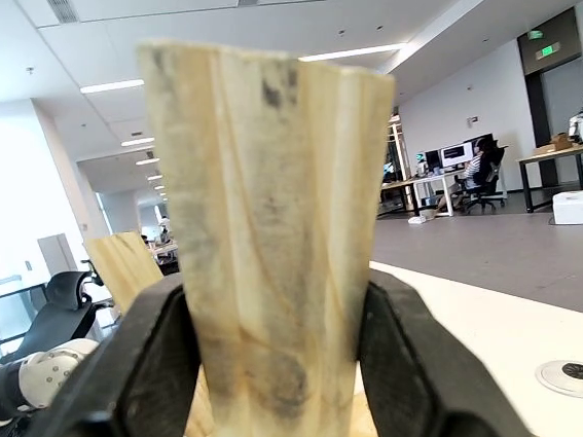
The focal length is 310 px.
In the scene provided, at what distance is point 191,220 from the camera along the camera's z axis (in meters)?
0.07

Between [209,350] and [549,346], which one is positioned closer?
[209,350]

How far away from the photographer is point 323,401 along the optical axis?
0.252 ft

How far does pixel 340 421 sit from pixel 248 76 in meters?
0.09

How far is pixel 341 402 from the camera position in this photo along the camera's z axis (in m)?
0.08

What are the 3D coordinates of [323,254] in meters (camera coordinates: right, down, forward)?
(0.007, 0.008, 0.067)

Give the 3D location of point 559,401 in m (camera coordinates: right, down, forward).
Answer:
(0.248, 0.169, 0.276)

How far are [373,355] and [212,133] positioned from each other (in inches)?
2.38

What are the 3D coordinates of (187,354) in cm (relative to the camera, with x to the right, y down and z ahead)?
(-2.4, 3.2, 7.1)

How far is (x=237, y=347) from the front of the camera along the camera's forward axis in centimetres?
7.0

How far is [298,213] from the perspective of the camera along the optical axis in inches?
2.53

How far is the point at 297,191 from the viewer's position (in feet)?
0.21

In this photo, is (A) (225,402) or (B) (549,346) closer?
(A) (225,402)

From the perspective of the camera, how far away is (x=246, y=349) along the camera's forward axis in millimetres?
70

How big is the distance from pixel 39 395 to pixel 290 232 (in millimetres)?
389

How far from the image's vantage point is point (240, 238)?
0.06 meters

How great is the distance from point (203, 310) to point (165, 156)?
0.03 m

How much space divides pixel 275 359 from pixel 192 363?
0.02 m

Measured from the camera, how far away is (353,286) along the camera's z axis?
7.1 centimetres

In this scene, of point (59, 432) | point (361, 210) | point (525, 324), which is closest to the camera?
point (59, 432)

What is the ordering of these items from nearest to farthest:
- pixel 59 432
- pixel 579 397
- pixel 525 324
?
pixel 59 432 < pixel 579 397 < pixel 525 324

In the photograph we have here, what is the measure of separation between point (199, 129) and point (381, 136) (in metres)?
0.04

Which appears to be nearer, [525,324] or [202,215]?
[202,215]
